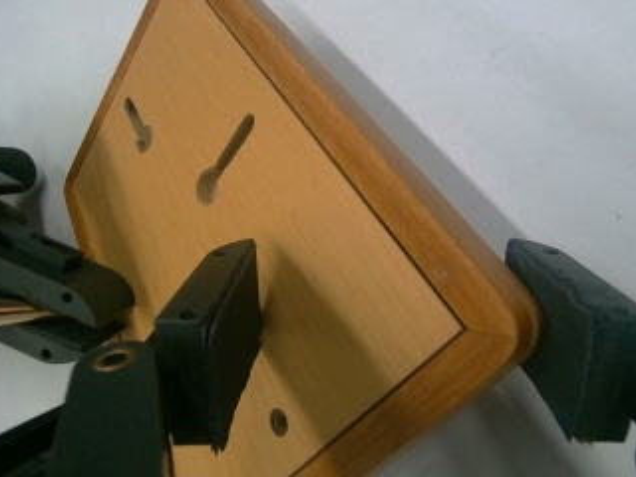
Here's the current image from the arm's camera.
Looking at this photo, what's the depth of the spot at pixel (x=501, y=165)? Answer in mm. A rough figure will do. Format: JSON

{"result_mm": 139}

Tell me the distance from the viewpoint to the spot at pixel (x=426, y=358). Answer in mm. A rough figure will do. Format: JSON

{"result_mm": 82}

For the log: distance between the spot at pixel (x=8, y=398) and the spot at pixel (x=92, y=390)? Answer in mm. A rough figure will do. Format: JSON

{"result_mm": 182}

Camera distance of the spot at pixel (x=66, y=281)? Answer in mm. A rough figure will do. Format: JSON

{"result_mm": 135}

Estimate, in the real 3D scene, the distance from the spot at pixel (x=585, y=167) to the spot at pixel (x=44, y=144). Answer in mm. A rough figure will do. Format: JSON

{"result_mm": 269}

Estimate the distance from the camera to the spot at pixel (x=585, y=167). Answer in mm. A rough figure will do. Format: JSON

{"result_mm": 128}

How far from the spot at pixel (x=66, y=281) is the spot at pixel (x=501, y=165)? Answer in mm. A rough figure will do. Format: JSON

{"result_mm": 142}

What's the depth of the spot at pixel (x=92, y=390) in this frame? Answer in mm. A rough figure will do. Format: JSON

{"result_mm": 60}

